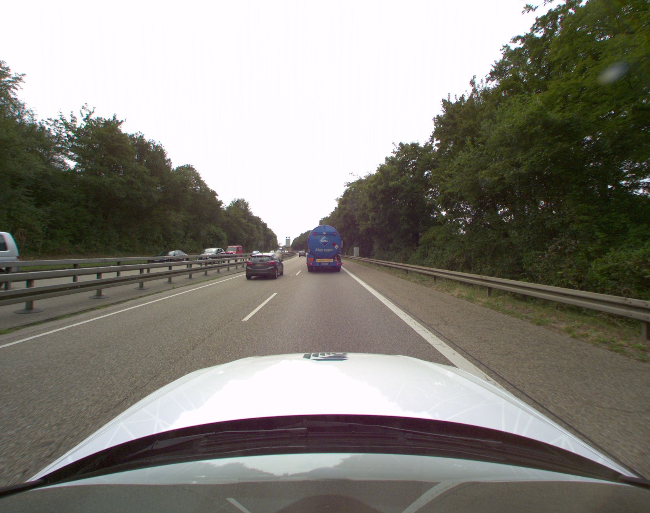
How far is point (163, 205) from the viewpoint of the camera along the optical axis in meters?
40.7

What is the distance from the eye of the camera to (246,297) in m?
8.98

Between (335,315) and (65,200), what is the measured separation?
1353 inches

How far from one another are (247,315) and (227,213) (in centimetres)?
7514

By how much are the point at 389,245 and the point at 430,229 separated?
11.9m

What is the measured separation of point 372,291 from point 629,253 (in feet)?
23.2

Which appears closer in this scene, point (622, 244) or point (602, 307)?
point (602, 307)

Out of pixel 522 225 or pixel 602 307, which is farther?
pixel 522 225

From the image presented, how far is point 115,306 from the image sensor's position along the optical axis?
7.84 m

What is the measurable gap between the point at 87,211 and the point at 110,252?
16.0ft

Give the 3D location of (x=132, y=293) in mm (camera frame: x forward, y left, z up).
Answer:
(9634, 6853, -1295)

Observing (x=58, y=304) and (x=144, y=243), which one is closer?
(x=58, y=304)

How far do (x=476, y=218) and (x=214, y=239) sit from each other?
5901 centimetres

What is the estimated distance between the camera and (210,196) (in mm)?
57132

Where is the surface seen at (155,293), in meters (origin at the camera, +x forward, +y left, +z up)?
(9.99, 6.29, -1.33)

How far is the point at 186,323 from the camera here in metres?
5.84

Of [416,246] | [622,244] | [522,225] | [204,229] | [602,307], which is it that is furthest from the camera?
[204,229]

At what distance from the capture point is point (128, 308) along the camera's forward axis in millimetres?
7319

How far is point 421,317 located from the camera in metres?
6.15

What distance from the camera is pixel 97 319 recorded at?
247 inches

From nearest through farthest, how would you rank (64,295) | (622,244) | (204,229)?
(64,295) → (622,244) → (204,229)

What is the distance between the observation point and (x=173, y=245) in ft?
148

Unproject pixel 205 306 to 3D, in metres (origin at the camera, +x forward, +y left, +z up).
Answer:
(7.55, 3.31, -1.37)
